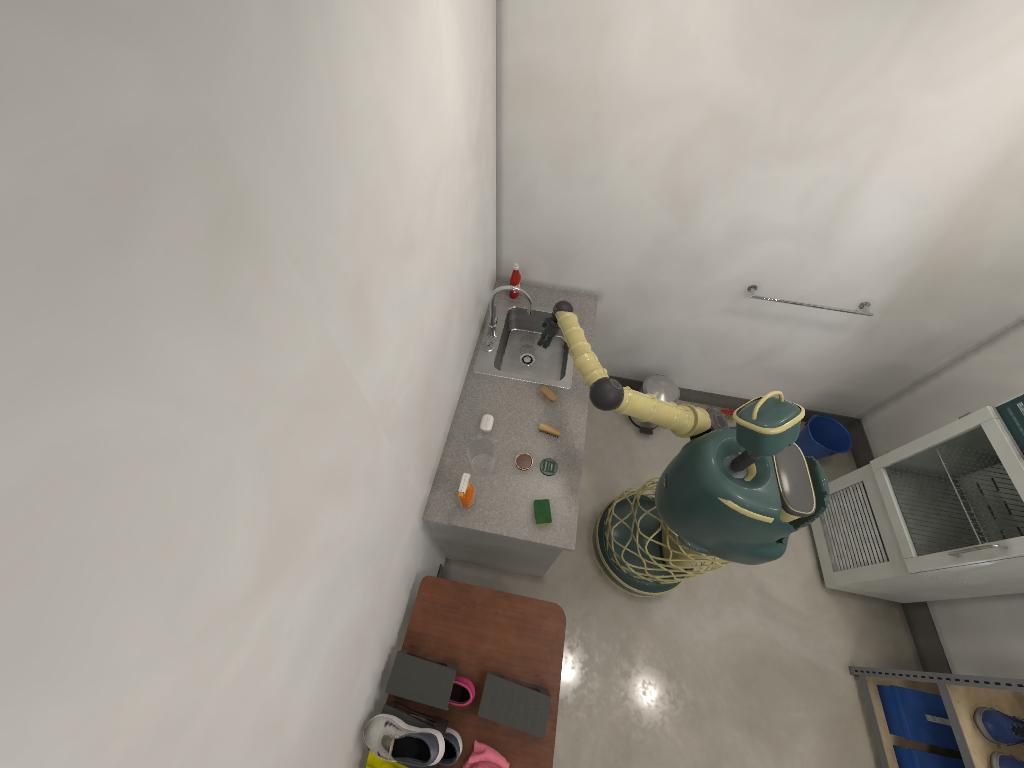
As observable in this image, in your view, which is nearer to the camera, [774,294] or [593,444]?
[774,294]

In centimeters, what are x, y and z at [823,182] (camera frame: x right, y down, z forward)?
(128.4, -83.0, 158.3)

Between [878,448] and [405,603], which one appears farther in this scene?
[878,448]

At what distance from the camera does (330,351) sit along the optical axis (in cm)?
68.6

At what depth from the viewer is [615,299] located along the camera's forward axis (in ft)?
7.523

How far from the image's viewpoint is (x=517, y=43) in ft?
4.593

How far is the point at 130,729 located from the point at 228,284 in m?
0.507

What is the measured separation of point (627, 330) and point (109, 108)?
2428mm

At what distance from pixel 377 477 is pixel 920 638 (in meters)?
3.055

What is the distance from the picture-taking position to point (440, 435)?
5.325 feet

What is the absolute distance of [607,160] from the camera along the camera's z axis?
1.668 meters

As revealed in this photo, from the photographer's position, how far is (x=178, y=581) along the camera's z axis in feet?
1.486

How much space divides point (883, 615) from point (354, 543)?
298.4 cm

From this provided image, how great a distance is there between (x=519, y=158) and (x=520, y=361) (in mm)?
1007

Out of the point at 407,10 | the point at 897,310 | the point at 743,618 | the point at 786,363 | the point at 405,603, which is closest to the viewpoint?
the point at 407,10

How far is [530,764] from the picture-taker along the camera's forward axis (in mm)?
1275

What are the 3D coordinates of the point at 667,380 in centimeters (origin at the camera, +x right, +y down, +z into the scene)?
(105.8, -2.4, 261.3)

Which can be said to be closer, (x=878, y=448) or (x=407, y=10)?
(x=407, y=10)

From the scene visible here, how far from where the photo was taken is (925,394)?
233.4 centimetres

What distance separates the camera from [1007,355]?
1954 millimetres

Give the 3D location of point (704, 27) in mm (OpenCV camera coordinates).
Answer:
(639, -1184, 1275)

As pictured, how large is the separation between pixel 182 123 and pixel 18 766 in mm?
584

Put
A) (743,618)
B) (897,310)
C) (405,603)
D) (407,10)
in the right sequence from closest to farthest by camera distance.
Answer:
(407,10), (405,603), (897,310), (743,618)
